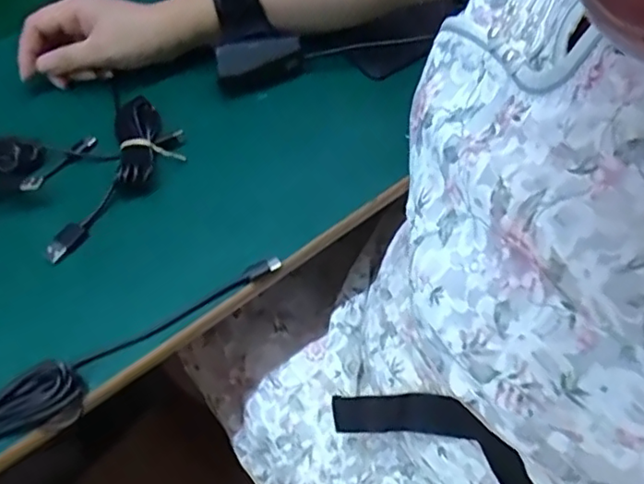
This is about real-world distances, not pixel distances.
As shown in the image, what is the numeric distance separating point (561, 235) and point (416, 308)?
0.087m

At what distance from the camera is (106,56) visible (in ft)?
1.544

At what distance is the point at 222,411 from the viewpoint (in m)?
0.501

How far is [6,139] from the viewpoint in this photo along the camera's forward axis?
0.443 m

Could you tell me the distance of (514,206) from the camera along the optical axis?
219 mm

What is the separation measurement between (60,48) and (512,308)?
408 millimetres

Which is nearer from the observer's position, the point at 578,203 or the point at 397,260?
the point at 578,203

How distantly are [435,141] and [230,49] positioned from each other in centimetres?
24.9

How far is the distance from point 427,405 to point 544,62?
0.719 feet

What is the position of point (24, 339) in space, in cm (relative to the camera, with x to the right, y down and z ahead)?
(-21.8, 7.1, 44.6)

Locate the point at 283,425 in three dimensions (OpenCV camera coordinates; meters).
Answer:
(-0.029, 0.141, 0.467)

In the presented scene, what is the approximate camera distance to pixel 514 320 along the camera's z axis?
0.725 feet

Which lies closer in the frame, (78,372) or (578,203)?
(578,203)

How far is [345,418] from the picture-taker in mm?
409

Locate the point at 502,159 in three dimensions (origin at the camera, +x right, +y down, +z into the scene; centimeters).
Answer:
(7.1, -3.3, 24.1)

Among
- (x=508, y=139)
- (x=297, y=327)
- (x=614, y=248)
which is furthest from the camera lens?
(x=297, y=327)

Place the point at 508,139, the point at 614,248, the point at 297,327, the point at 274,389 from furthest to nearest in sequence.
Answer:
the point at 297,327 → the point at 274,389 → the point at 508,139 → the point at 614,248

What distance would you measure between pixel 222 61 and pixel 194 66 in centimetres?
4.5

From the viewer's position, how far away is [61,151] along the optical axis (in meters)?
0.455

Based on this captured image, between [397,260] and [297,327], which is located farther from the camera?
[297,327]

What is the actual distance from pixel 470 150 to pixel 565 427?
116 mm

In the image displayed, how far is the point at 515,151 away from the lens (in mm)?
240

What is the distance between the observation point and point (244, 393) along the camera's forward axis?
1.594 feet
